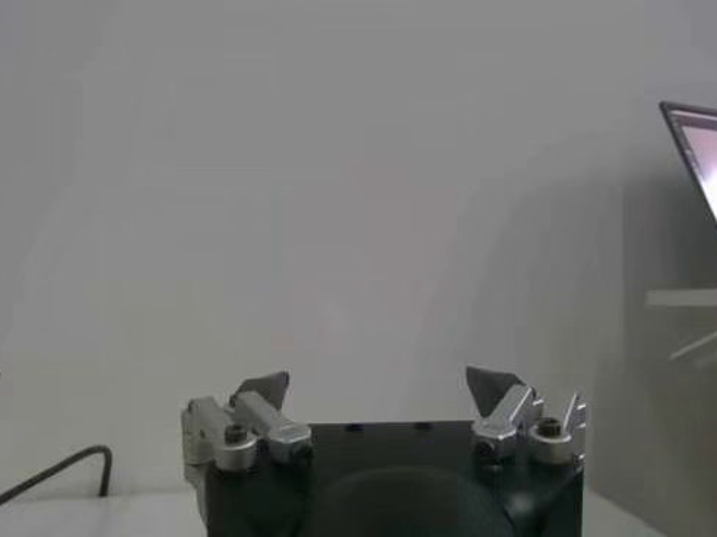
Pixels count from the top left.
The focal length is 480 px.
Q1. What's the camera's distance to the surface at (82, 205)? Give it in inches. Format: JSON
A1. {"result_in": 20.6}

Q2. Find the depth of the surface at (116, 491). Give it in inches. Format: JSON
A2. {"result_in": 19.6}

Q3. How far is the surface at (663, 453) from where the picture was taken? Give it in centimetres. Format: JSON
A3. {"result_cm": 63.4}

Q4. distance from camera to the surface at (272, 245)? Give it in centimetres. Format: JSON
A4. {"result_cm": 56.0}

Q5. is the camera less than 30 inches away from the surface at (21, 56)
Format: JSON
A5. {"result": true}

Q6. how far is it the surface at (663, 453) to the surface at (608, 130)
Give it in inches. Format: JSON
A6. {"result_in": 17.7}

